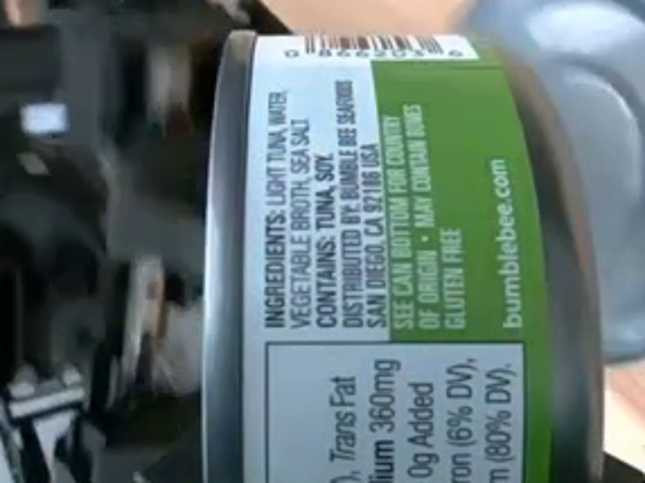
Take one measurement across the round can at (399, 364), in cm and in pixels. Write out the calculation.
Real span ~ 3.7 cm
Edges: (204, 364), (598, 364)
Apparent span = 598 - 204 = 394 px
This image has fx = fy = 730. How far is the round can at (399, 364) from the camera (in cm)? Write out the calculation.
Depth = focal length * real span / apparent span = 730 * 3.7 / 394 = 6.9 cm
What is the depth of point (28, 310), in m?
0.222
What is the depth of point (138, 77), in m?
0.194
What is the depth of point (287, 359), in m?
0.065
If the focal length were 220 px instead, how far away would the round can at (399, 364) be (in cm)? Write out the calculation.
Depth = focal length * real span / apparent span = 220 * 3.7 / 394 = 2.1 cm
